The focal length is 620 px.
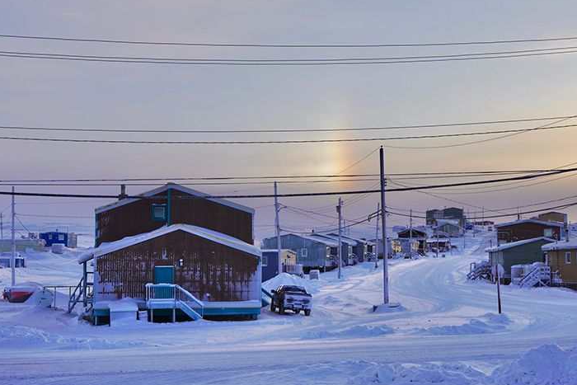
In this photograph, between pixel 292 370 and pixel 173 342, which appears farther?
pixel 173 342

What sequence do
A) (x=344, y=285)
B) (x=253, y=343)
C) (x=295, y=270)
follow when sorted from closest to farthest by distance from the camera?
(x=253, y=343) → (x=344, y=285) → (x=295, y=270)

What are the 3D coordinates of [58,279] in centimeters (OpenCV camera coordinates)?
(-2849, 1083, 7842)

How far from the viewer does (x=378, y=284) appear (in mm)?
61141

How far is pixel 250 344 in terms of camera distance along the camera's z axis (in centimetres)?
2408

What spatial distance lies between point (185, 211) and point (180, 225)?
260 inches

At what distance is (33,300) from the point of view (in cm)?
4383

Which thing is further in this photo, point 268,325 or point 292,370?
point 268,325

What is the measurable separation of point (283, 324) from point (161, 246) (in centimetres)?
805

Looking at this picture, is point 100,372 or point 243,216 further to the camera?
point 243,216

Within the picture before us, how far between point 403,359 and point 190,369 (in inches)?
250

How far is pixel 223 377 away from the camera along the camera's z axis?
15968 millimetres

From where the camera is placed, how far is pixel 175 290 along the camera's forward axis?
33793 millimetres

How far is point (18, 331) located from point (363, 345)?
13.9 meters

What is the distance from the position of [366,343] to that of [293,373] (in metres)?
7.88

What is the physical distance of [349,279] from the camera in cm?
7170

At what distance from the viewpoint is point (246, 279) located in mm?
35179

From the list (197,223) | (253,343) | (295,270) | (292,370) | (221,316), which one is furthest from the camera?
(295,270)

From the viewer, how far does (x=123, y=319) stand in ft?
101

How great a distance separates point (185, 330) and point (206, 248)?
6.55 m

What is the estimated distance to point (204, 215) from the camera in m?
41.9

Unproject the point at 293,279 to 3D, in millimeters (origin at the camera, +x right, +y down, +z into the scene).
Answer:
(524, 8200, 58252)

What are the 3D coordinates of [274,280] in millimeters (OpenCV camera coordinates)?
(-1206, 7946, 56009)
